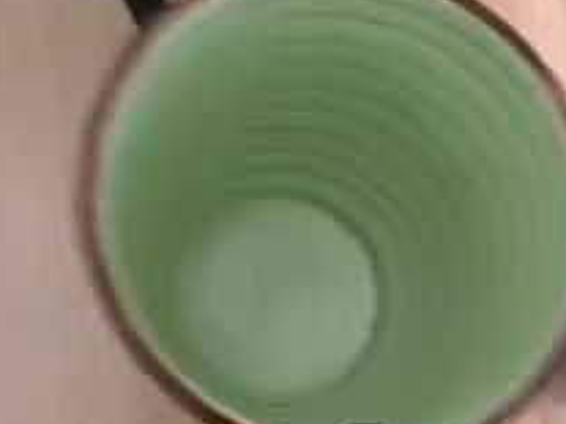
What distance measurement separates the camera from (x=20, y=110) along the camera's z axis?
0.253 m

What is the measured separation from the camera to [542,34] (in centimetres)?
45.6

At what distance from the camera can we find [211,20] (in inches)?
5.68

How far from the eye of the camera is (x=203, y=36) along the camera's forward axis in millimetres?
146
